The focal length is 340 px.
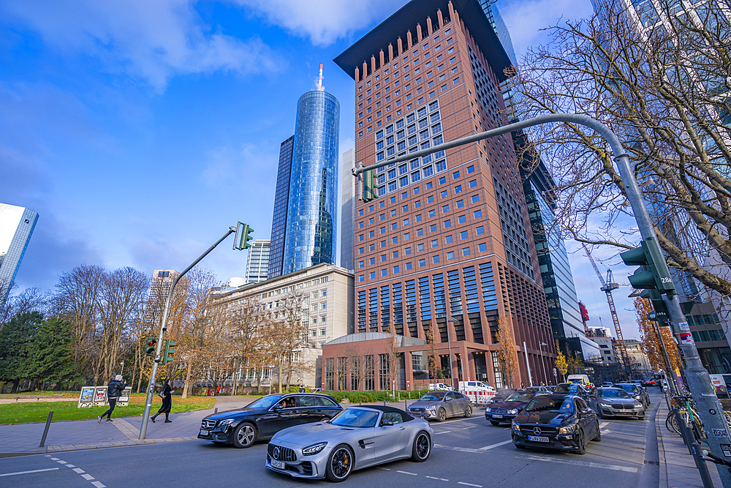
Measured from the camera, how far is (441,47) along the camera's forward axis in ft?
230

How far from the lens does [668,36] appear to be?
25.7 ft

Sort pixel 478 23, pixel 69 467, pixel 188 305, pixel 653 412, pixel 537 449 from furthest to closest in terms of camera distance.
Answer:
pixel 478 23 > pixel 188 305 > pixel 653 412 > pixel 537 449 > pixel 69 467

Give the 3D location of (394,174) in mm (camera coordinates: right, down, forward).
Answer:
(5950, -14311, 70625)

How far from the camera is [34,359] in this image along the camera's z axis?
4062 cm

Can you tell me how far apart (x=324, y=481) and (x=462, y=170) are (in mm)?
58524

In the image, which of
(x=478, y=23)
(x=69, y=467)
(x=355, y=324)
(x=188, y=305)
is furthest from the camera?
(x=478, y=23)

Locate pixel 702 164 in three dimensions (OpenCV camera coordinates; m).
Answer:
(7.12, -1.68, 7.25)

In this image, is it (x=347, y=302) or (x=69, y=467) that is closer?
(x=69, y=467)

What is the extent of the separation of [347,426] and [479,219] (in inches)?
2036

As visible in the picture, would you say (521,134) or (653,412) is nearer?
(521,134)

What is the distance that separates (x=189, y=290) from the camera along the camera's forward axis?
122 feet

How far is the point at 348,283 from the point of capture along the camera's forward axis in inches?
2950

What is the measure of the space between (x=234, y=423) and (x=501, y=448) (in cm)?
811

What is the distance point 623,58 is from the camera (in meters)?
8.29

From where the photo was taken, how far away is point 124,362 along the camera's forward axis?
4841cm

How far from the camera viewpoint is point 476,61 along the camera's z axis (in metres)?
75.4

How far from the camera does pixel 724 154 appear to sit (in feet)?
24.7

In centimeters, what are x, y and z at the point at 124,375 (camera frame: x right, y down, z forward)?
(-3437, 1878, 4891)

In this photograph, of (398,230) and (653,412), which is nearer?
(653,412)

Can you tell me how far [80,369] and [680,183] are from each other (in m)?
62.3

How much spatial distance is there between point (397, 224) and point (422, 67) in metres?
34.7

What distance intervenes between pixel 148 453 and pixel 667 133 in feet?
52.1
